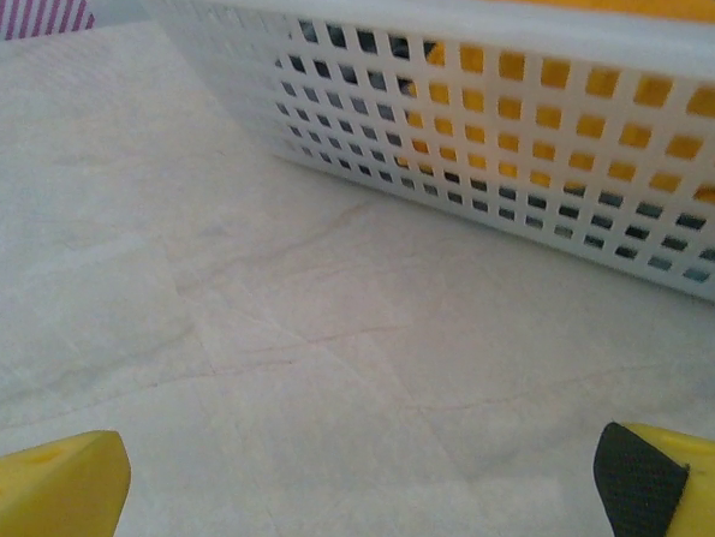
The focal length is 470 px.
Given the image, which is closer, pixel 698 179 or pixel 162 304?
pixel 698 179

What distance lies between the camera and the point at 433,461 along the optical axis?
14.6 cm

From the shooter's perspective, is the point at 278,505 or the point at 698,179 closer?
the point at 698,179

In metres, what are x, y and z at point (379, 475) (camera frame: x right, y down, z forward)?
(0.007, 0.064, 0.145)

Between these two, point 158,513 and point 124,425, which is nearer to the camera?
point 158,513

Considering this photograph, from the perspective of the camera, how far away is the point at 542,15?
0.10 meters

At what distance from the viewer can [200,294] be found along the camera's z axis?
0.656 ft

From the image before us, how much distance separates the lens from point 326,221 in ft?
0.72

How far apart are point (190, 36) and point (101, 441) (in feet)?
0.48

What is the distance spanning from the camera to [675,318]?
0.17 m

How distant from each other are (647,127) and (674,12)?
0.13 metres

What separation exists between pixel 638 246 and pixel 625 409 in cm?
5.3

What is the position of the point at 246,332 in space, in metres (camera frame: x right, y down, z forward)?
(-0.043, 0.025, 0.185)

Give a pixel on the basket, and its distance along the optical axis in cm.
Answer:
[516,103], 12.9 cm

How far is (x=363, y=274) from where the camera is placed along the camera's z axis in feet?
0.64

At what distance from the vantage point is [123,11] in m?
0.40

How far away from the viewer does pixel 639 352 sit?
160mm

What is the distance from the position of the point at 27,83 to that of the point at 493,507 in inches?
16.28
